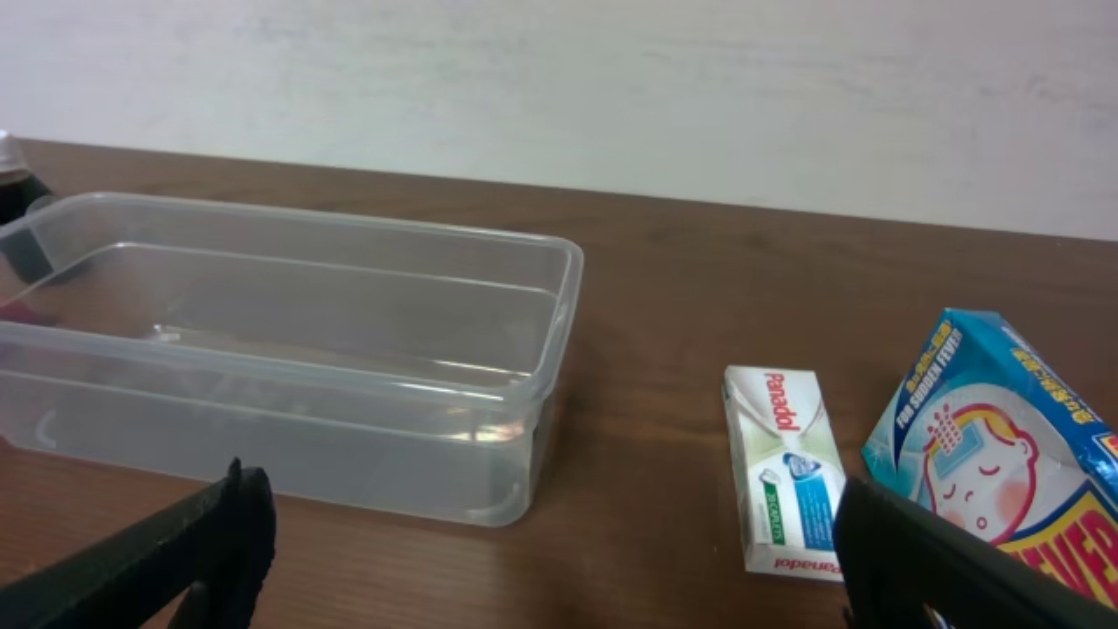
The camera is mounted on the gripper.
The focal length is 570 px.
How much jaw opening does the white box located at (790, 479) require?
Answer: 0.050 m
